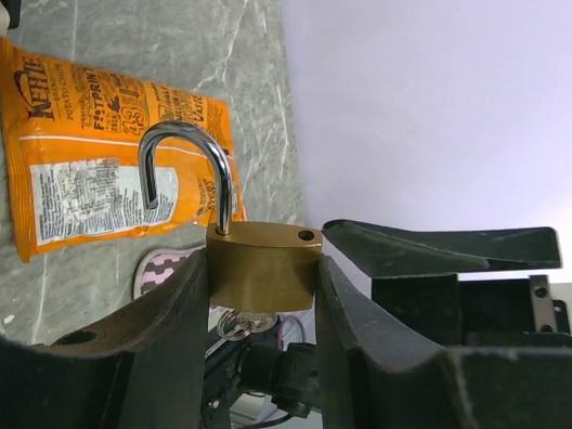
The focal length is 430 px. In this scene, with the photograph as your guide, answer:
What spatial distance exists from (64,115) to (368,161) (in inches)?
20.26

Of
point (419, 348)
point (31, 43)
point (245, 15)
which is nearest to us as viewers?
point (419, 348)

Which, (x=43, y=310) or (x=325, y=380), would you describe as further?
(x=43, y=310)

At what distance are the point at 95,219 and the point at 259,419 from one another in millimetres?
418

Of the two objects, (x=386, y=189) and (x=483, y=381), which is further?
(x=386, y=189)

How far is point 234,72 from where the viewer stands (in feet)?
1.94

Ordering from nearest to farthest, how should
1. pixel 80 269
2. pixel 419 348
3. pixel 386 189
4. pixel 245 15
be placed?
pixel 419 348, pixel 80 269, pixel 245 15, pixel 386 189

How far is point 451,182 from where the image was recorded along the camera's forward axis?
2.242ft

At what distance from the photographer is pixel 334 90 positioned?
73.5 centimetres

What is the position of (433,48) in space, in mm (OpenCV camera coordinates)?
(225, -253, 640)

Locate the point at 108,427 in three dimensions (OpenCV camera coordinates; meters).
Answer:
(-0.025, 0.031, 0.060)

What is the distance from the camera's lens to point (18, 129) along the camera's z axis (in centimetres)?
32.4

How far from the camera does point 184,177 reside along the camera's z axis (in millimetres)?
451

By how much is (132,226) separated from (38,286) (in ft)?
0.31

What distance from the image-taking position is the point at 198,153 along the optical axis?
1.608ft

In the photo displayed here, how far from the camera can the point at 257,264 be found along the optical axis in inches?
5.28

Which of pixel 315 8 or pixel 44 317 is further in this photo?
pixel 315 8

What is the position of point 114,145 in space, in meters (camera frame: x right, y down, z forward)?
(-0.158, -0.064, 0.390)

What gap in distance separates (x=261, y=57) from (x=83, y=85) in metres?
0.34

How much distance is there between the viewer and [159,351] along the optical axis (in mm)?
76

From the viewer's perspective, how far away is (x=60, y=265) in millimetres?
380

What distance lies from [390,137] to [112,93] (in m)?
0.47

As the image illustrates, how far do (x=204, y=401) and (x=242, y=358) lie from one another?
82 mm
